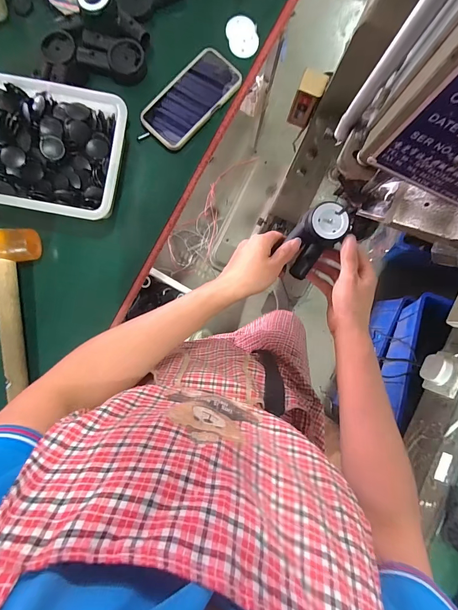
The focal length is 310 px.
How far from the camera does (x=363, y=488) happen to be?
0.342 metres

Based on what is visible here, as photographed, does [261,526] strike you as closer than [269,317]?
Yes

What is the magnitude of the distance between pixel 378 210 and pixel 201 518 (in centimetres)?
29.6

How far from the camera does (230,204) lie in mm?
1350

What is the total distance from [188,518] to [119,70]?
0.590 metres

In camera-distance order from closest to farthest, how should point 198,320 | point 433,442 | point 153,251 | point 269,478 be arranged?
point 269,478 < point 198,320 < point 153,251 < point 433,442

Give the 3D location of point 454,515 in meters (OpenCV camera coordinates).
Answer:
(0.401, 0.374, 0.552)

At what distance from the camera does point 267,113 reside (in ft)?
4.078

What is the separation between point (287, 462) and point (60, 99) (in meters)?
0.548

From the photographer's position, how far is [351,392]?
374 mm

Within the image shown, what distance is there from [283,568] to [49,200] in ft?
1.644

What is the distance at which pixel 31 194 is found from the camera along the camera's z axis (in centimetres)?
44.6

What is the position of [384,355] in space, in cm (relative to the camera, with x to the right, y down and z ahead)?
(55.4, 18.0, 110.7)

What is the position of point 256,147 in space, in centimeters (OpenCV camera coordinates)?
(11.6, -67.5, 132.8)

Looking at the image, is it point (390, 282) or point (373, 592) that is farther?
point (390, 282)

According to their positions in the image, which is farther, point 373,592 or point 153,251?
point 153,251

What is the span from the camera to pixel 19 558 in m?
0.152

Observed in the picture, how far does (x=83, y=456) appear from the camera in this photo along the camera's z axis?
0.217 metres

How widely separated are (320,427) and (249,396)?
0.166 metres

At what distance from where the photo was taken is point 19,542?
160 mm

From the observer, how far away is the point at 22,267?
1.584ft

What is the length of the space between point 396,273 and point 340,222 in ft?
3.311

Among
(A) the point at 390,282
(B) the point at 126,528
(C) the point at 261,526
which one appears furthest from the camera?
(A) the point at 390,282
